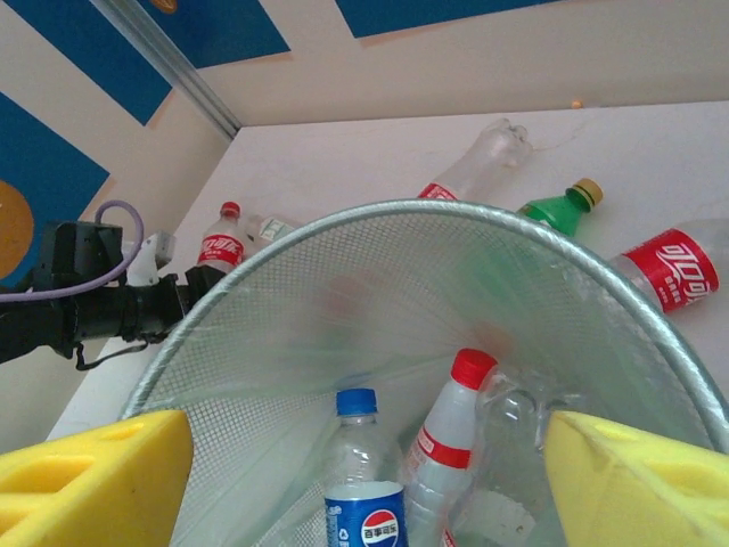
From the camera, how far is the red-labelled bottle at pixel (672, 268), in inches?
That's 13.8 in.
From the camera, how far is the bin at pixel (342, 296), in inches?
That's 10.8 in.
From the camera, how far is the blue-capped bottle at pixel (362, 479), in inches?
That's 12.1 in.
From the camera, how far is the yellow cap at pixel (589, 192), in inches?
That's 17.3 in.
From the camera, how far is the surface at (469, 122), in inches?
That's 24.5 in.
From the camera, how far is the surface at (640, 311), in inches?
That's 5.7 in.
